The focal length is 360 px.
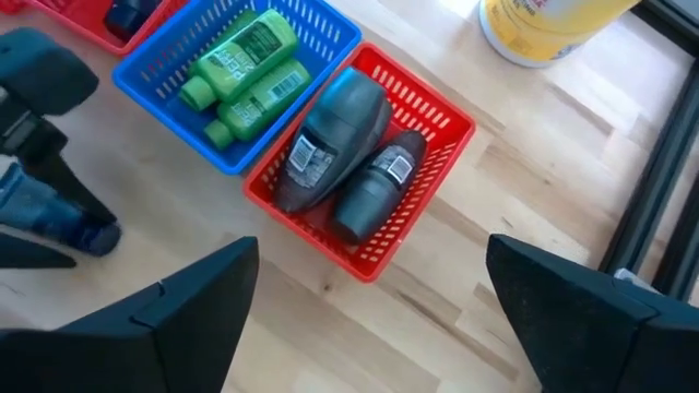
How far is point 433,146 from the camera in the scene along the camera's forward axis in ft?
1.05

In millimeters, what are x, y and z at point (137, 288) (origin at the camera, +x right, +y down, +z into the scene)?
(-165, 73, 276)

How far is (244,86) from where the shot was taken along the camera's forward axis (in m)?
0.28

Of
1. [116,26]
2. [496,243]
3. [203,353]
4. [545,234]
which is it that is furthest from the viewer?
[545,234]

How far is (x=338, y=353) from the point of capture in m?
0.29

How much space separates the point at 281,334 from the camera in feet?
0.94

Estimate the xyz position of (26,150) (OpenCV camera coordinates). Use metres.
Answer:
(-0.188, -0.026, 0.206)

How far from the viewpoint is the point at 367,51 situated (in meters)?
0.28

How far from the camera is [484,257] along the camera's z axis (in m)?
0.32

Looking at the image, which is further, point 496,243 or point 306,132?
point 306,132

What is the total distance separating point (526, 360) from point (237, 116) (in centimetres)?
32.3

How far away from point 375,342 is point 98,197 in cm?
25.4

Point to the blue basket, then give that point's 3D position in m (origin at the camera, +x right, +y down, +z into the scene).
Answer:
[164, 93], at (-0.150, -0.083, 0.289)

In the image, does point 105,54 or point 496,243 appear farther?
point 105,54

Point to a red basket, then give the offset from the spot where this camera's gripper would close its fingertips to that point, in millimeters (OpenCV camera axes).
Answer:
(443,120), offset (69, -80, 184)

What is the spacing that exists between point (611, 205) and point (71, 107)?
0.45 metres

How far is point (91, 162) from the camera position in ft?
0.94

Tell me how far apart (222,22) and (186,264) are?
20.4 cm

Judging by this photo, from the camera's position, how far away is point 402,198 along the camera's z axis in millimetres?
288
